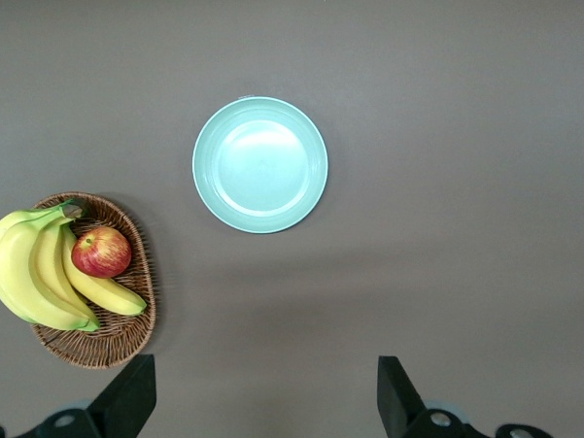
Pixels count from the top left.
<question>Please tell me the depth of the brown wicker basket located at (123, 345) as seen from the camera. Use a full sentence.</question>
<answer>The range from the camera to the brown wicker basket located at (123, 345) is 596 millimetres.</answer>
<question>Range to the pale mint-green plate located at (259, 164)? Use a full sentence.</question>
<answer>From where the picture was taken, the pale mint-green plate located at (259, 164) is about 568 millimetres away.</answer>
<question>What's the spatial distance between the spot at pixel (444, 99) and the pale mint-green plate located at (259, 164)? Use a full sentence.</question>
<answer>The actual distance between the spot at pixel (444, 99) and the pale mint-green plate located at (259, 164) is close to 290 millimetres.</answer>
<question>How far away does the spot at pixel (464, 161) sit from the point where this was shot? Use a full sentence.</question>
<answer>The estimated depth of the spot at pixel (464, 161) from the camera is 564 millimetres.</answer>
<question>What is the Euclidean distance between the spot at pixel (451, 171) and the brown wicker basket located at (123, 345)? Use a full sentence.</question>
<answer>The brown wicker basket located at (123, 345) lies at a distance from the spot at pixel (451, 171) of about 578 millimetres.</answer>
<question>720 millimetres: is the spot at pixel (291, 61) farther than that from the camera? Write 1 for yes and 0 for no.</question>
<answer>0</answer>
